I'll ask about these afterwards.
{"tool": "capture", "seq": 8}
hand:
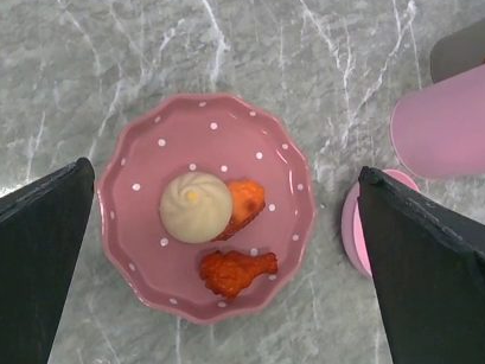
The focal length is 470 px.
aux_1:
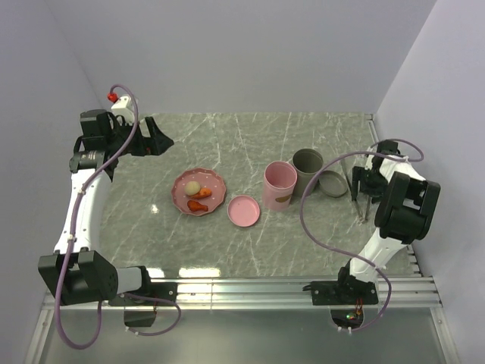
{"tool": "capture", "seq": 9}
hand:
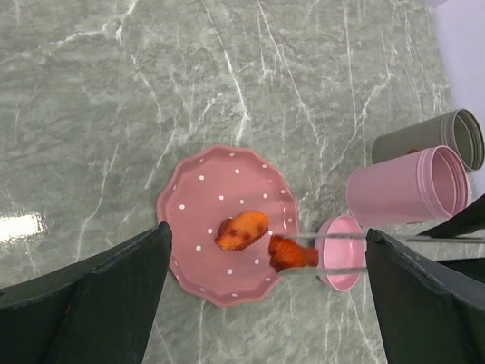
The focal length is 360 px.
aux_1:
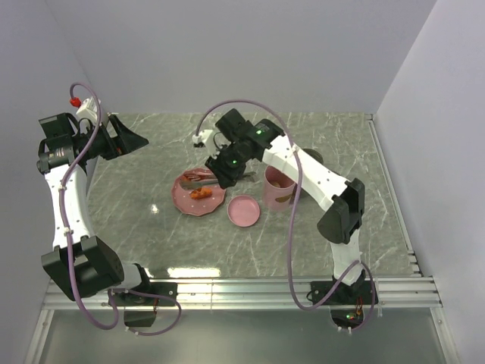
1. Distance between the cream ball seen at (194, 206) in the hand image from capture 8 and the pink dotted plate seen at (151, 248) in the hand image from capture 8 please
6.1 centimetres.
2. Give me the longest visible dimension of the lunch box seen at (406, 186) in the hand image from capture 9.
18.8 centimetres.
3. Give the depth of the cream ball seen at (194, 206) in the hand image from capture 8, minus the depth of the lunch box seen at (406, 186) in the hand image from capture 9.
-14.3 centimetres.
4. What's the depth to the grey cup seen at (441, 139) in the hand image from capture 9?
54.4 centimetres.
